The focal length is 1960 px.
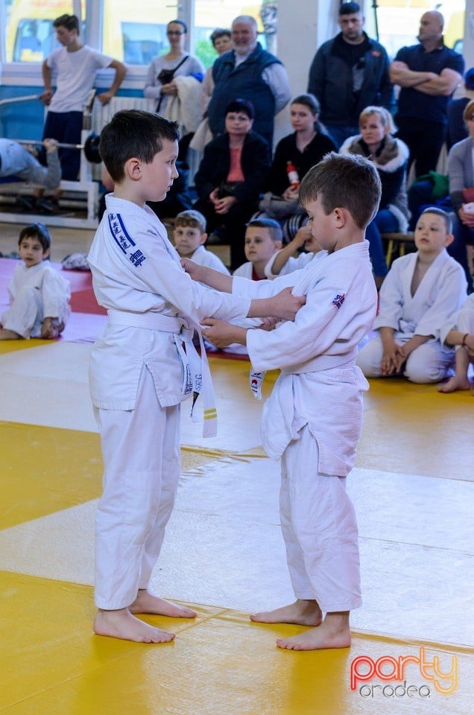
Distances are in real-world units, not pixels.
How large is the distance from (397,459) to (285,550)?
215 cm

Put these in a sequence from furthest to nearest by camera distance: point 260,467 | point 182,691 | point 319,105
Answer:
point 319,105
point 260,467
point 182,691

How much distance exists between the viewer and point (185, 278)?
508cm

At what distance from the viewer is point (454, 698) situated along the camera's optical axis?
450cm

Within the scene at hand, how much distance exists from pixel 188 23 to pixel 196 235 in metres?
10.5

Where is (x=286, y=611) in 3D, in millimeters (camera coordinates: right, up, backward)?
(134, -686, -5312)

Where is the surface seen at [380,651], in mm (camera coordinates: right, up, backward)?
(360, -738, -4930)

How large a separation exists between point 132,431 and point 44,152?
1762cm

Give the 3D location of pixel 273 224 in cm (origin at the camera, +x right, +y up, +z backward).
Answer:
(24, 85, -1260)

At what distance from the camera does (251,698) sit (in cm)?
443

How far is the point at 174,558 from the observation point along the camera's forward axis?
20.0 ft

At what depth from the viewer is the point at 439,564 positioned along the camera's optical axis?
612 centimetres

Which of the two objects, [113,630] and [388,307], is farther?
[388,307]

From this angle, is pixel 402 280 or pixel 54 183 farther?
pixel 54 183

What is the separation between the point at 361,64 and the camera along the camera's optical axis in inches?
681

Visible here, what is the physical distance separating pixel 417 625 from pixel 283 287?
1041 millimetres

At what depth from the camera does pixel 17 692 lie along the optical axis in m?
4.39

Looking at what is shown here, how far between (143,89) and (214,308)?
17.6 metres

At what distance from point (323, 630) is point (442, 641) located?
1.01ft

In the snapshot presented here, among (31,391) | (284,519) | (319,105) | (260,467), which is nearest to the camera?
(284,519)

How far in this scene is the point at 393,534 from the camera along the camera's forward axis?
6.61 m

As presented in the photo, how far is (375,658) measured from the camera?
15.9ft

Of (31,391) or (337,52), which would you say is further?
(337,52)
